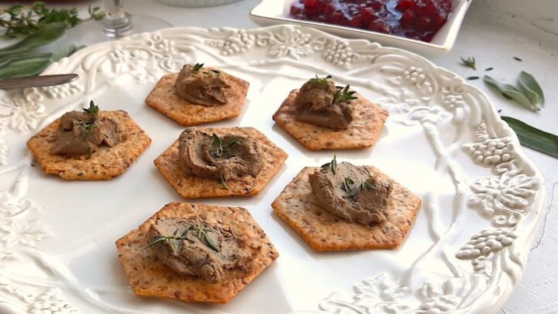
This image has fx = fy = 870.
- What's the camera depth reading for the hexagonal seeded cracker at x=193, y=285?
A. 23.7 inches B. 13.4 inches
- B. 13.4 inches
